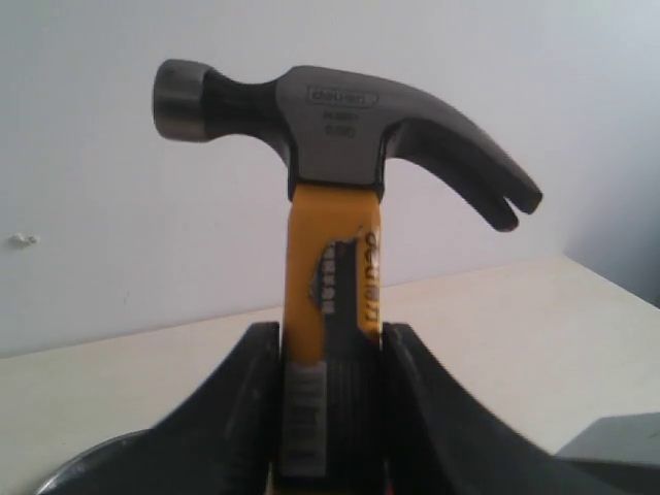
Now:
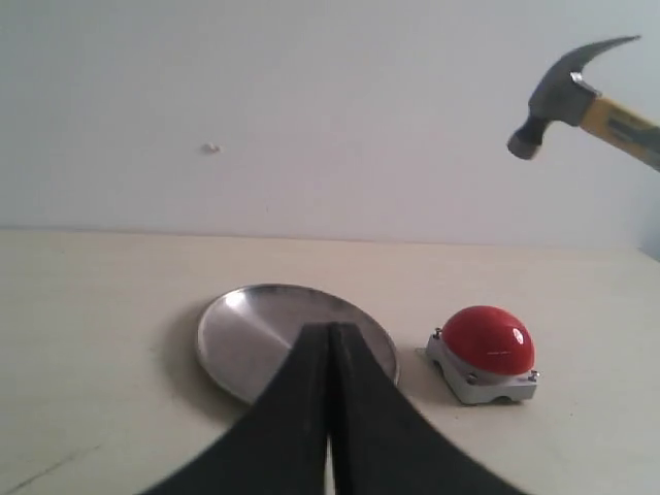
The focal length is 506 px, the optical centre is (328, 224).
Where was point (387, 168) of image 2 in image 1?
[277, 224]
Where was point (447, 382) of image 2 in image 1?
out of view
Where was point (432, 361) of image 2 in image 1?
out of view
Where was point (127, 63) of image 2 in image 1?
out of view
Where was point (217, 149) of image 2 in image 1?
[31, 240]
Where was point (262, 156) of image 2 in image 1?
[104, 238]
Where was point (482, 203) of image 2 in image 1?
[394, 242]
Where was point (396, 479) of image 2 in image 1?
on the gripper
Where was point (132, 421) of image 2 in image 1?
out of view
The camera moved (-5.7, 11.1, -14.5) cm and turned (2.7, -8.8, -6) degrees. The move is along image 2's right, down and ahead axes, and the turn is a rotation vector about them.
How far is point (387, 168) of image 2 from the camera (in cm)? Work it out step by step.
In image 1: (277, 224)
Lens distortion: small
With the camera's turn undone = (277, 224) rotated by (-2.7, 8.8, 6) degrees = (354, 247)
Disparity in y = 247 − 168 = 79 px
Pixels from centre = 247 − 224 = 23 px
Depth = (focal length × move down − pixels from centre × move ahead) / disparity = (506 × 11.1 − 23 × (-14.5)) / 79 = (5616.6 − (-333.5)) / 79 = 5950.1 / 79 = 75.3 cm
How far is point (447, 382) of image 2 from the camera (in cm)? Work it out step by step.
In image 1: out of view, so can't triangulate
Depth ≈ 51.7 cm
